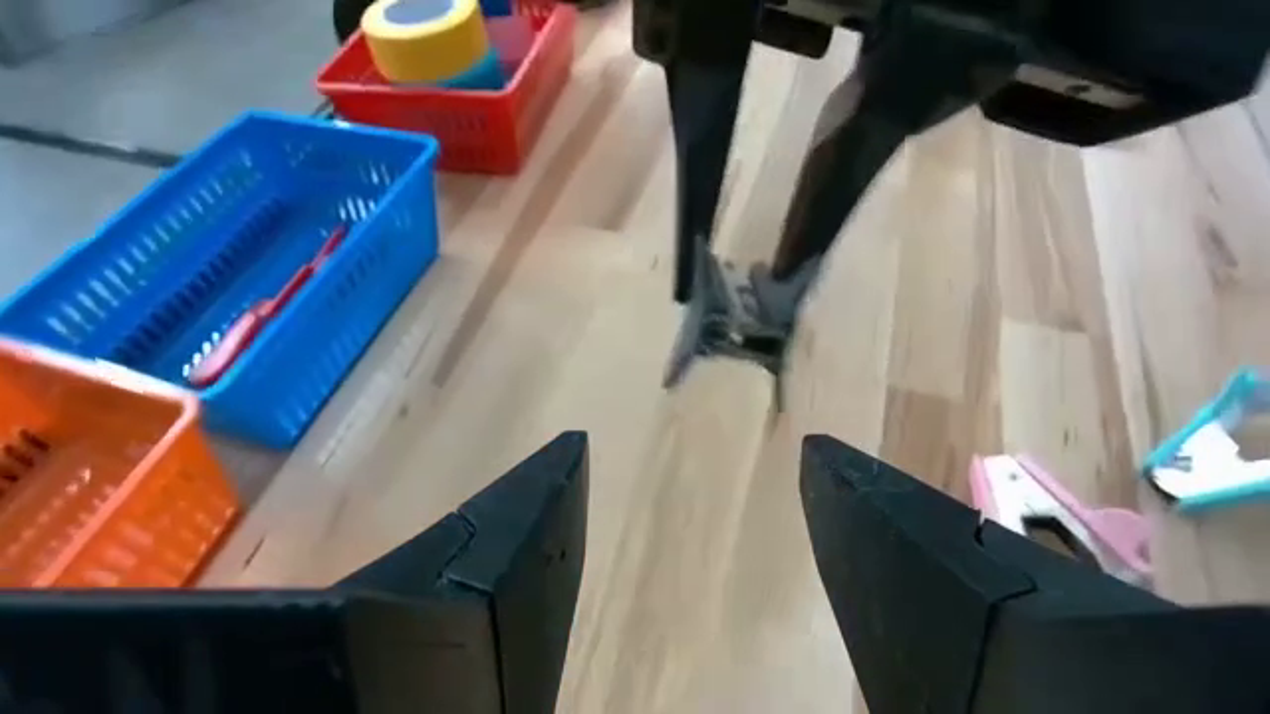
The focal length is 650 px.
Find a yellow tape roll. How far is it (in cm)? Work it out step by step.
Pixel: (425, 32)
Opposite edges: (368, 41), (487, 41)
Size in the image = 487 - 368 = 119 px
Physical size: about 6.0 cm
Depth = focal length * physical size / size in the image = 650 * 6.0 / 119 = 32.8 cm
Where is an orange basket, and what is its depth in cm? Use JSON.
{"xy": [90, 449], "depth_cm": 25.4}
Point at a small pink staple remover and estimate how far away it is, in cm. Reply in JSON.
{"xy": [1020, 496], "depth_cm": 21.5}
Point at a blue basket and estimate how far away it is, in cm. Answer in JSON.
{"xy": [195, 254], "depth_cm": 29.9}
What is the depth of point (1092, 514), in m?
0.20
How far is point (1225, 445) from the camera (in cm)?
22.1
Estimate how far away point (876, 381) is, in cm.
26.4
